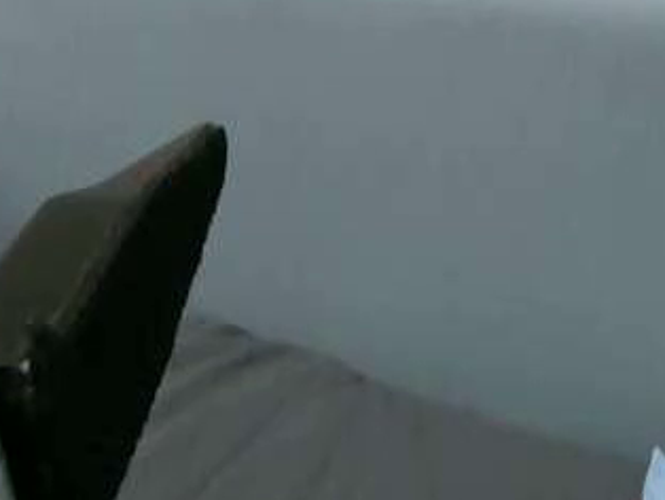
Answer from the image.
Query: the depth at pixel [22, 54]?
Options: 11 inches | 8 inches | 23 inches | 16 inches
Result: 23 inches
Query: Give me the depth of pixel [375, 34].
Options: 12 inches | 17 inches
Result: 17 inches
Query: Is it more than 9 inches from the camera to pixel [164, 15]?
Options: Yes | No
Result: Yes
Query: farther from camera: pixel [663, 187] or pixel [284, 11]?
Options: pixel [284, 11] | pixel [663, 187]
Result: pixel [284, 11]
